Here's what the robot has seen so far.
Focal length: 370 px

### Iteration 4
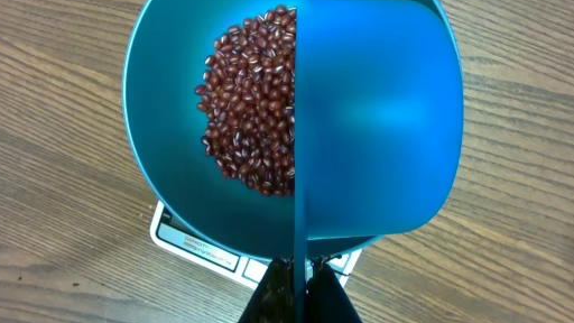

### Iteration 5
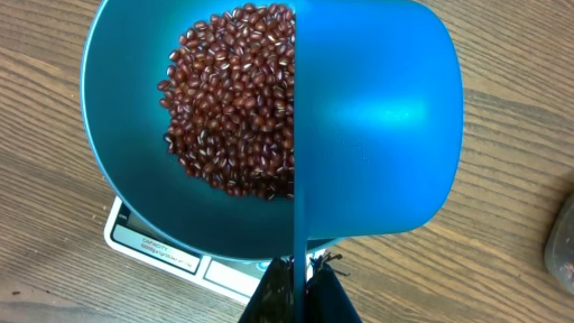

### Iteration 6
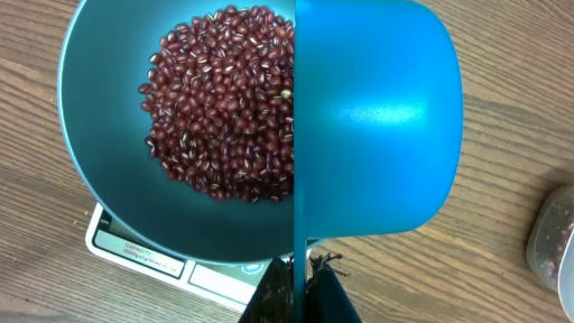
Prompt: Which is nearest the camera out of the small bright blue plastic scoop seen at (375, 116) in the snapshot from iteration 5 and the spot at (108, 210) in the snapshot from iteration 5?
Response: The small bright blue plastic scoop seen at (375, 116) in the snapshot from iteration 5.

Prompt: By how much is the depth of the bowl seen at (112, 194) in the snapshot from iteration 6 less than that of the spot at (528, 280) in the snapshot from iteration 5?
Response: 10.3 centimetres.

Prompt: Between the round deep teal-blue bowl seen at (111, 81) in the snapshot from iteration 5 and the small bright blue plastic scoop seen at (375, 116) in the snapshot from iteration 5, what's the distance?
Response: 15.4 centimetres.

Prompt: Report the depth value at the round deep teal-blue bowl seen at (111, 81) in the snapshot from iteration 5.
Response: 19.1 centimetres.

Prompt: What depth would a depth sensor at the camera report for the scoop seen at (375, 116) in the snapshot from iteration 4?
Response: 9.0 centimetres.

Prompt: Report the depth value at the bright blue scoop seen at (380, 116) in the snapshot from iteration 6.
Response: 9.1 centimetres.

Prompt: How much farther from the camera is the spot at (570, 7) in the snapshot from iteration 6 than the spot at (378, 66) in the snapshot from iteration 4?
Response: 18.5 centimetres.

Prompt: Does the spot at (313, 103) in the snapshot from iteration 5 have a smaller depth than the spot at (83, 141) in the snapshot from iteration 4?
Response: Yep.

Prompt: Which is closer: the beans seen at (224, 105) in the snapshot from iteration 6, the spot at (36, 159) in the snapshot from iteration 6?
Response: The beans seen at (224, 105) in the snapshot from iteration 6.

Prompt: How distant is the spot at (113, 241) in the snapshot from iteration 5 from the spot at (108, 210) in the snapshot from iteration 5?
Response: 2.7 centimetres.

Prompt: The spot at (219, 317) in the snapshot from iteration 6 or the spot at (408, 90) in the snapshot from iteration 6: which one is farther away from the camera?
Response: The spot at (219, 317) in the snapshot from iteration 6.

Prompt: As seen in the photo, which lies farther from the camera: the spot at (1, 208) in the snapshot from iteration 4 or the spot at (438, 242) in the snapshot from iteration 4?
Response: The spot at (1, 208) in the snapshot from iteration 4.

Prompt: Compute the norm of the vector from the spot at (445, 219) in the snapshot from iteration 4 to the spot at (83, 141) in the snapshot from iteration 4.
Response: 29.3 centimetres.

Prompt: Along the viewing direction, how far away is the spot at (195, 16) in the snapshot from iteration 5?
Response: 22.1 centimetres.

